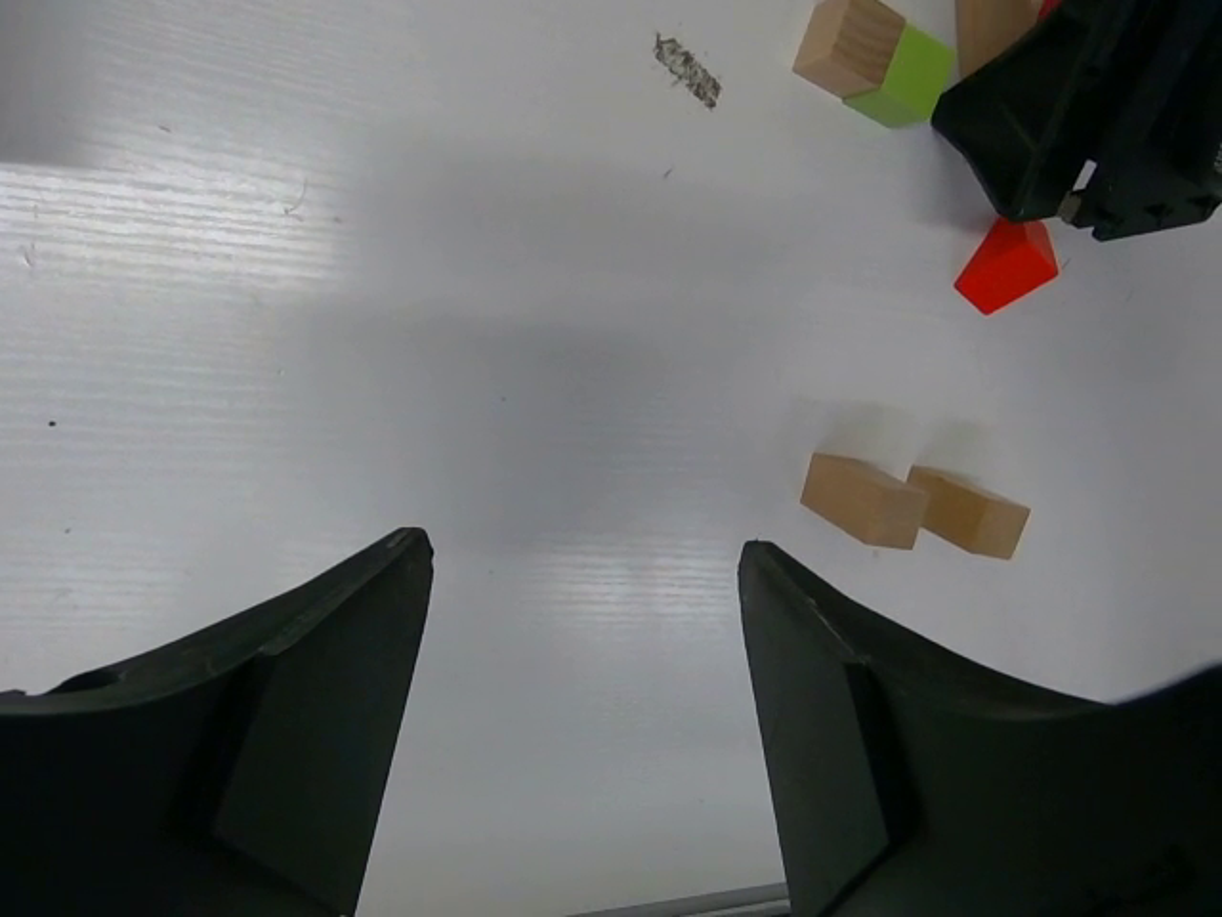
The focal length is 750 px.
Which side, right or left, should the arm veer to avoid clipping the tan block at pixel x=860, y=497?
left
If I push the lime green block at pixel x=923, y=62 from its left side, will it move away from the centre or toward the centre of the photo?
away from the centre
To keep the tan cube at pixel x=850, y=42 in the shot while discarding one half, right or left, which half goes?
left
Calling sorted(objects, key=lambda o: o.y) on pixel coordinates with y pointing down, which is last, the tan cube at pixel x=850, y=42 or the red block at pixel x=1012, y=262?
the red block
